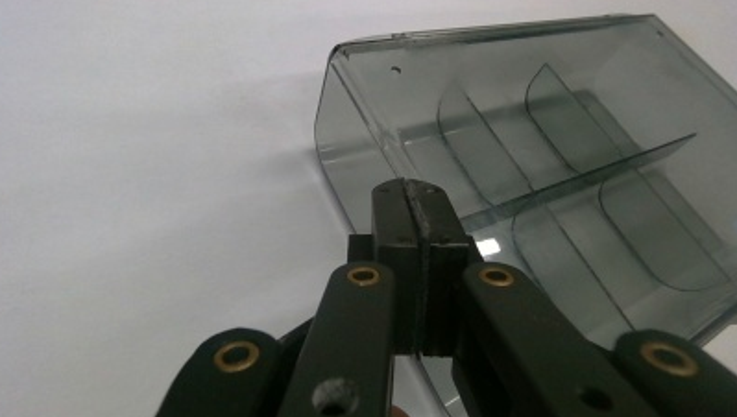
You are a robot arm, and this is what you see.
Any idea how far point (643, 345) is from the box seen at (564, 161)? Round it. Approximately 0.16 meters.
From where this photo was taken, how far away is the box seen at (564, 161)? Round it. Approximately 0.20 meters.
How far from the camera would you say point (39, 279) is? Round it. Approximately 0.11 meters.
I want to know how far point (614, 261) is from point (346, 24). Round it. Approximately 0.17 meters.
Guess how far point (614, 261) is from the lens. Round it. Approximately 0.18 meters.
Compare the depth of point (643, 345) and point (488, 220). Which is farther? Point (488, 220).
